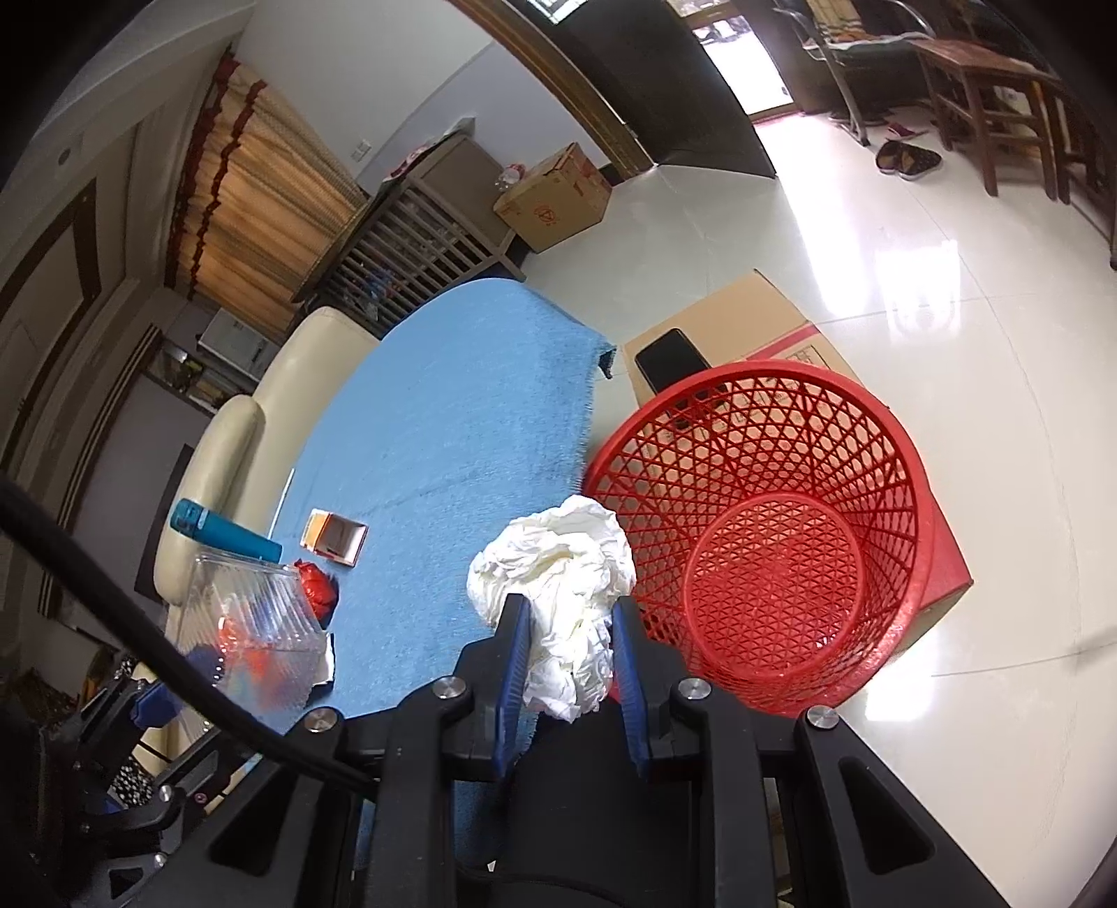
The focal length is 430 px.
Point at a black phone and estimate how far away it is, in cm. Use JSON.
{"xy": [671, 363], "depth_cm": 50.2}
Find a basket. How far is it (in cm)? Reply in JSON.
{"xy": [768, 531], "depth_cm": 34.1}
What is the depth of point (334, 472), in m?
0.611
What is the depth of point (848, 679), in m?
0.152
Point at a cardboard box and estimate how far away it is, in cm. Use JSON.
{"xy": [733, 313], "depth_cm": 47.9}
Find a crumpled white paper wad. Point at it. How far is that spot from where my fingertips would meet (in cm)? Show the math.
Where the fingertips would meet: pixel (568, 612), depth ≈ 12.9 cm
Crumpled white paper wad: pixel (559, 573), depth ≈ 11.3 cm
Forward = object depth - fingertip depth = 11.3 - 12.9 = -1.6 cm
Right of the fingertips ≈ -0.3 cm
Down from the fingertips ≈ -1.5 cm
Straight-line distance = √(forward² + right² + down²) = √((-1.6)² + (-0.3)² + (-1.5)²) = 2.2 cm
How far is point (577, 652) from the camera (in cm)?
10.3
